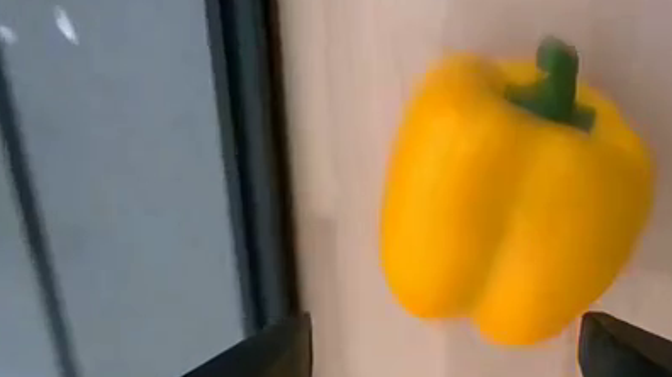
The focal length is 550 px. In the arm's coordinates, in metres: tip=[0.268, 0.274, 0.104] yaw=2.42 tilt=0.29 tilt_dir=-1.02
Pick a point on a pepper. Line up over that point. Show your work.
Pepper: pixel (515, 201)
Spot straight below the gripper: (484, 281)
Offset right in the image ≈ 0.008 m
Offset up in the image ≈ 0.023 m
Image right, in the arm's axes = (cos(yaw), sin(yaw)) = (cos(2.42), sin(2.42)) = (-0.751, 0.661)
Image up, in the arm's axes = (-sin(yaw), cos(yaw)) = (-0.661, -0.751)
Move = offset right × image right + offset up × image up = 0.008 × (-0.751, 0.661) + 0.023 × (-0.661, -0.751) = (-0.021, -0.012) m
Goal = tip + move = (0.268, 0.274) + (-0.021, -0.012) = (0.247, 0.262) m
Length of the move = √((-0.021)² + (-0.012)²) = 0.024 m
Lined up already (within 0.02 m)? 0.024 ≥ 0.02, so no
